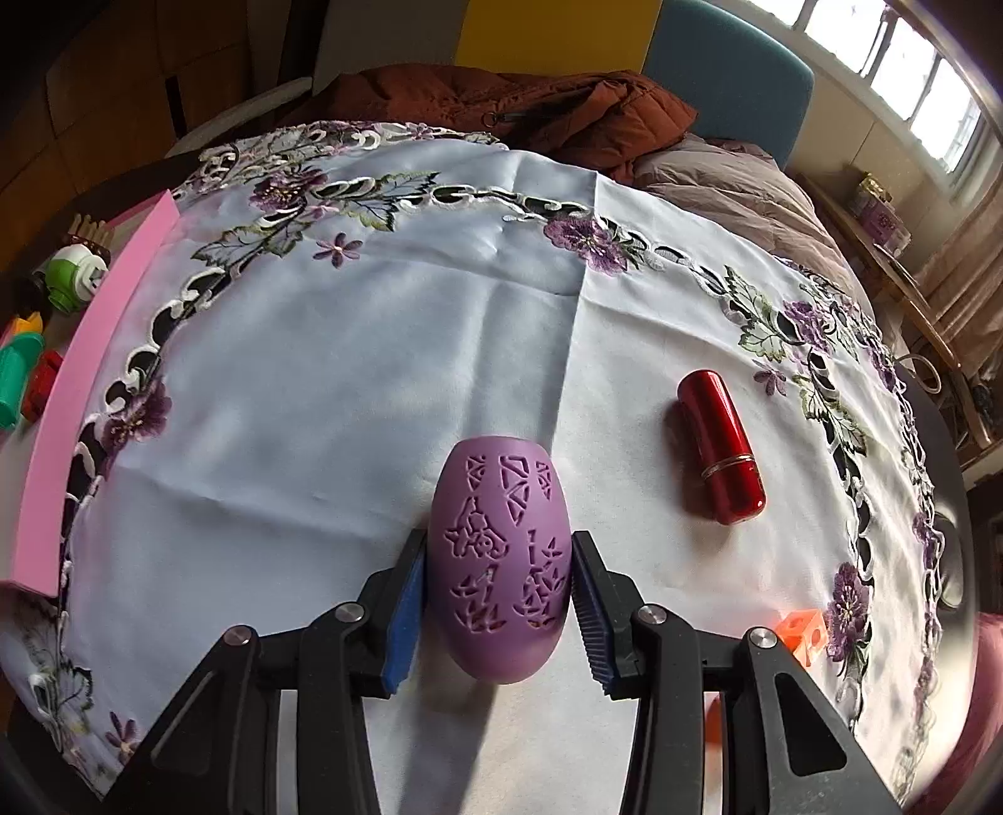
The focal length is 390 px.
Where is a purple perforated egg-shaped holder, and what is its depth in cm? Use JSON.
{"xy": [499, 552], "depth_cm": 9.8}
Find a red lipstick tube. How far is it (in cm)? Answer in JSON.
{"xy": [720, 449], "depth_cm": 14.7}
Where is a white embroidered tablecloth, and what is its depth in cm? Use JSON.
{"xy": [326, 401], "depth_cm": 14.4}
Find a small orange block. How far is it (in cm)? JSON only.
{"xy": [800, 634], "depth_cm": 10.9}
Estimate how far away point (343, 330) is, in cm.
16.0
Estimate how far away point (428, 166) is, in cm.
24.2
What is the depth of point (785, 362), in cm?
20.9
